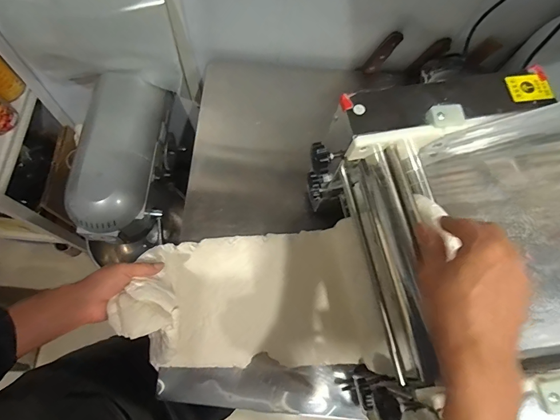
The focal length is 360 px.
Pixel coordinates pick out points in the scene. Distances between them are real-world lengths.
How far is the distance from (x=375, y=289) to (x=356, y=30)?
2.024 feet

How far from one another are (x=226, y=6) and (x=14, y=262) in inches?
59.64

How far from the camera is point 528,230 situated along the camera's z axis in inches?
19.61

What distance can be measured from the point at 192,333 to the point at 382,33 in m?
0.784

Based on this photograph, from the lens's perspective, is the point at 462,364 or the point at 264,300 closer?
the point at 462,364

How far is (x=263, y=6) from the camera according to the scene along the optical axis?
80.2cm

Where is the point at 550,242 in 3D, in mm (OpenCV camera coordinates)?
(342, 42, 490)

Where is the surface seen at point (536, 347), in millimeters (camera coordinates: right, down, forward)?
(311, 168, 467)

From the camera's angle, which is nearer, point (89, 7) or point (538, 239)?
point (538, 239)

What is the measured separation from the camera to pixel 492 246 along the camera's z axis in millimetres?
331

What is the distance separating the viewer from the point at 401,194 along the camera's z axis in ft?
1.591

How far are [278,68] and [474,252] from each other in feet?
2.646

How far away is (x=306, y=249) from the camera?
0.741 m

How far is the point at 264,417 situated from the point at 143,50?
1338 mm

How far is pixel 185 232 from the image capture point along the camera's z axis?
0.753m

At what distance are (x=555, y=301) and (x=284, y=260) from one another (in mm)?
420

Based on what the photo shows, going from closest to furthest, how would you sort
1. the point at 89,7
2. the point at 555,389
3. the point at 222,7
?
1. the point at 555,389
2. the point at 89,7
3. the point at 222,7

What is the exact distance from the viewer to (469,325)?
0.306 metres

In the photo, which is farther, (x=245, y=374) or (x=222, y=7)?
(x=222, y=7)

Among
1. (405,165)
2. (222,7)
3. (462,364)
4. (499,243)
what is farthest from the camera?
(222,7)

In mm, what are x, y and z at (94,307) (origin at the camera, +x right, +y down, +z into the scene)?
(-281, 148, 516)

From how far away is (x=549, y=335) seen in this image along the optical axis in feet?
1.538

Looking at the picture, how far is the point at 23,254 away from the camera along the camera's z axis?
5.091ft
